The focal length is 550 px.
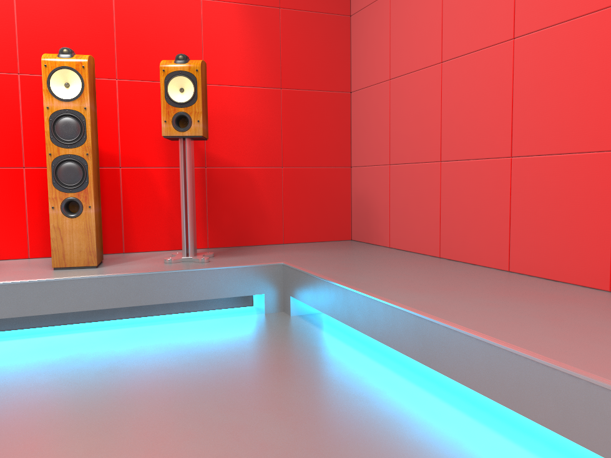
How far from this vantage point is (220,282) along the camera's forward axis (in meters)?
2.67

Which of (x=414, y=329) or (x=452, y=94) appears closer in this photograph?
(x=414, y=329)

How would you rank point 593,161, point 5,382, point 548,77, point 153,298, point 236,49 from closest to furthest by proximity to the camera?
point 5,382 → point 593,161 → point 548,77 → point 153,298 → point 236,49

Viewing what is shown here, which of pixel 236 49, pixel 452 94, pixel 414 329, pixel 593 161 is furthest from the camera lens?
pixel 236 49

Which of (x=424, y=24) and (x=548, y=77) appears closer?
(x=548, y=77)

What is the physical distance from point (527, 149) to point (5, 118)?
2.62 m

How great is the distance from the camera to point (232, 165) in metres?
3.45

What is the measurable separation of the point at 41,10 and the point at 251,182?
4.90 ft

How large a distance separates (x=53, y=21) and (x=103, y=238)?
3.99 feet

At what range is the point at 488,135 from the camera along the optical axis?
2.52m

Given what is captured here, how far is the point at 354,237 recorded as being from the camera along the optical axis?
377cm

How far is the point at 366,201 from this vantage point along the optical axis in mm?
3605

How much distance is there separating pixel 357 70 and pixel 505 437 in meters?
2.73

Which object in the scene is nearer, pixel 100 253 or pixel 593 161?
pixel 593 161

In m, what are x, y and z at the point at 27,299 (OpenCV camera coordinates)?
(-1.18, 0.30, 2.35)

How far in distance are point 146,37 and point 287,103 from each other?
932 millimetres

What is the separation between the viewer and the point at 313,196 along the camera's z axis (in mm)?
3682

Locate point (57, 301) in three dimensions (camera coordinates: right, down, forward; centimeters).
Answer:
(-107, 32, 239)

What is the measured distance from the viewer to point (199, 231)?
3.40 metres

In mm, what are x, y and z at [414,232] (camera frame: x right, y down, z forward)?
(610, 19, 3109)

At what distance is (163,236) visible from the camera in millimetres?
3322

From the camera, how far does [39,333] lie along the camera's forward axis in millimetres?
2450

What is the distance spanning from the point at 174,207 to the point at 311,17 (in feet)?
4.95
